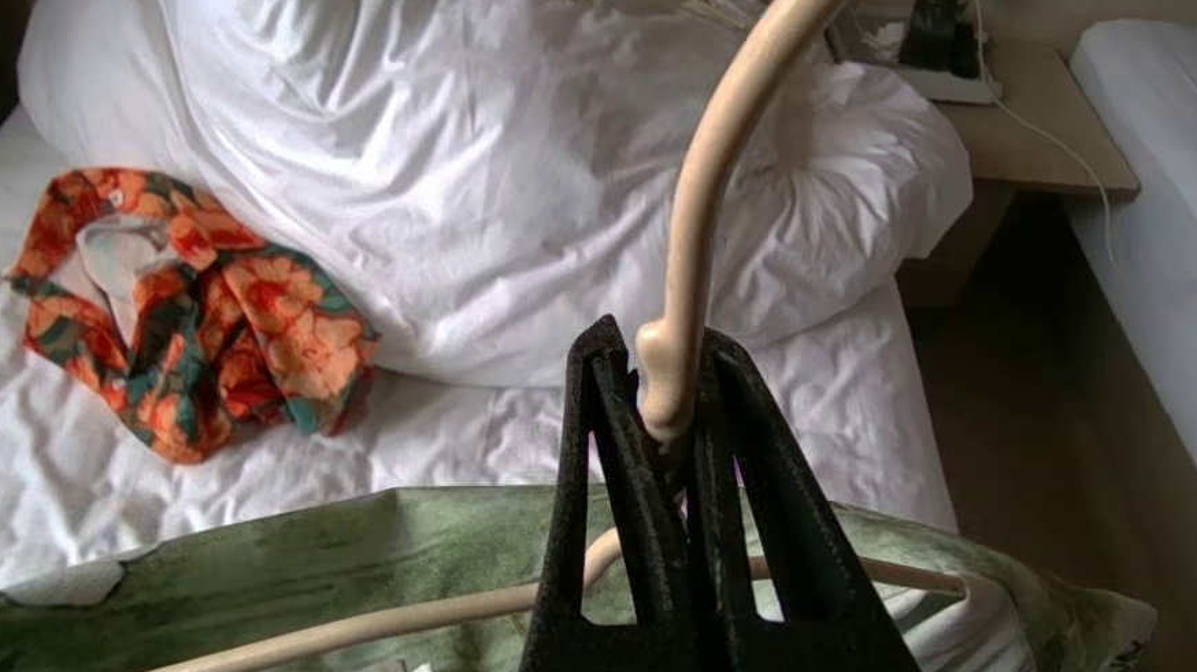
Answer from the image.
More than 31 centimetres wide: is that true of the orange patterned garment? no
Out of the orange patterned garment and the nightstand, which one is the farther away? nightstand
